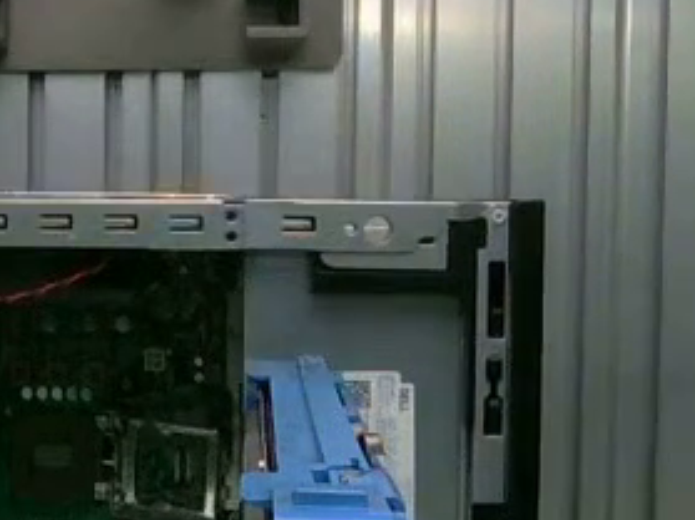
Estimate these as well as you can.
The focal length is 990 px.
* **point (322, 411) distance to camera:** 21.4 cm
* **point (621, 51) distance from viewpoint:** 52.0 cm
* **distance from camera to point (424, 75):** 51.2 cm
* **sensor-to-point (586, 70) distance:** 51.9 cm
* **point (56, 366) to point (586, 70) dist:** 30.9 cm
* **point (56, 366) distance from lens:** 47.8 cm
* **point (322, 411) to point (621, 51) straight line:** 36.7 cm
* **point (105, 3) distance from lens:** 48.3 cm
